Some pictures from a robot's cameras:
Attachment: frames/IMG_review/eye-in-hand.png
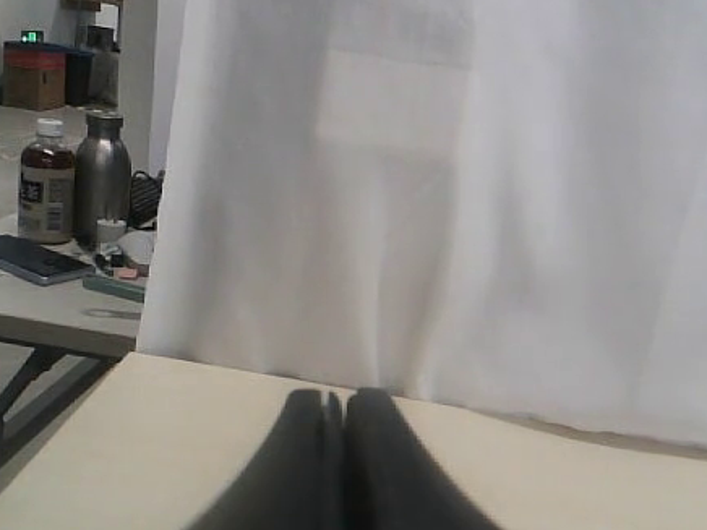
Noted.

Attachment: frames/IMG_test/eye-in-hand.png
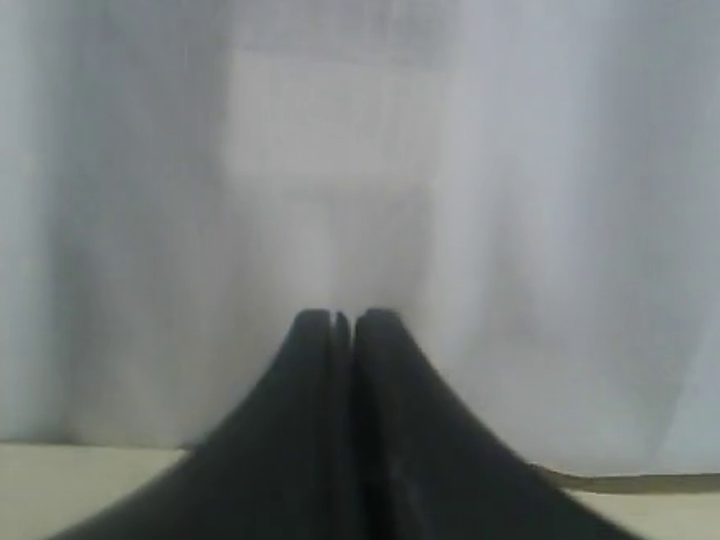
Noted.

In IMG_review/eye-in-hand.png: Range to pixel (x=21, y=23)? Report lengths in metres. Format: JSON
{"answer_m": 4.927}
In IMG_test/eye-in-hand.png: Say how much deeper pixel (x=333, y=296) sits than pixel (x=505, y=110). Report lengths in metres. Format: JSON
{"answer_m": 0.062}
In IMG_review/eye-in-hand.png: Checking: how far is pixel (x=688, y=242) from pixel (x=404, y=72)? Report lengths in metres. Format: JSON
{"answer_m": 0.258}
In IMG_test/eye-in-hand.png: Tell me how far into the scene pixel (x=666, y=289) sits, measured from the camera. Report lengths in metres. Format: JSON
{"answer_m": 0.485}
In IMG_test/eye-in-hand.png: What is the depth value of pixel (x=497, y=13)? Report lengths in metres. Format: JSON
{"answer_m": 0.382}
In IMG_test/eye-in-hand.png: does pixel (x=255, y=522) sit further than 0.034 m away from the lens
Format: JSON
{"answer": true}
